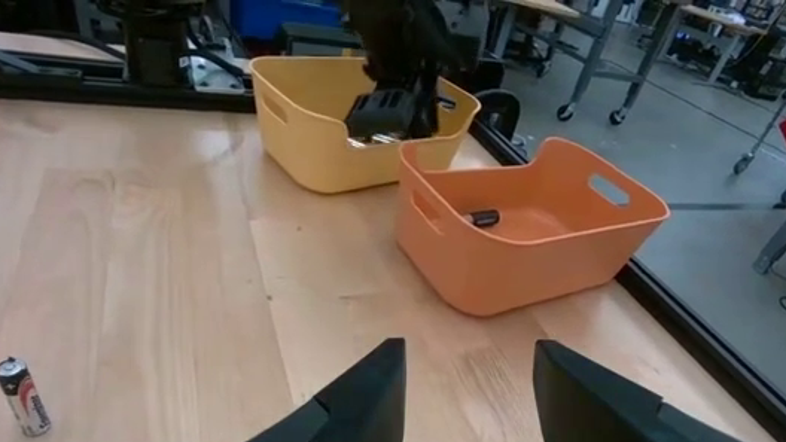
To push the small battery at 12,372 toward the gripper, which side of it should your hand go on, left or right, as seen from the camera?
Left.
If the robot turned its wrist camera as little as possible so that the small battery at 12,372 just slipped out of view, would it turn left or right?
Right.
